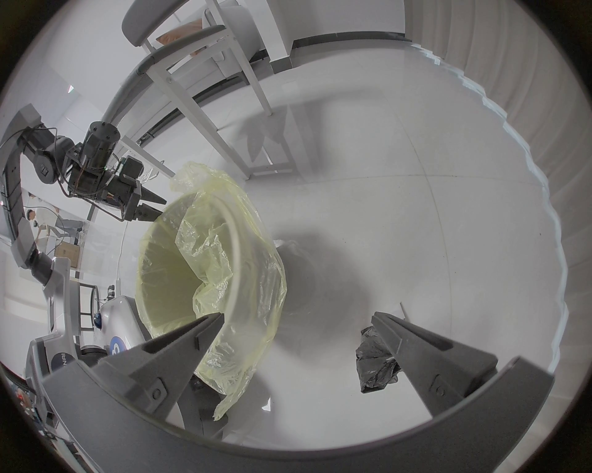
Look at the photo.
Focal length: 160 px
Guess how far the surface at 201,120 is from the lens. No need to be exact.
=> 29 centimeters.
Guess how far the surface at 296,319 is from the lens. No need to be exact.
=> 35 centimeters.
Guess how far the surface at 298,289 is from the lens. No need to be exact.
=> 37 centimeters.
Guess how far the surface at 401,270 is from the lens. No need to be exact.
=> 31 centimeters.
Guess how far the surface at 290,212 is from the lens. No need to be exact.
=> 43 centimeters.
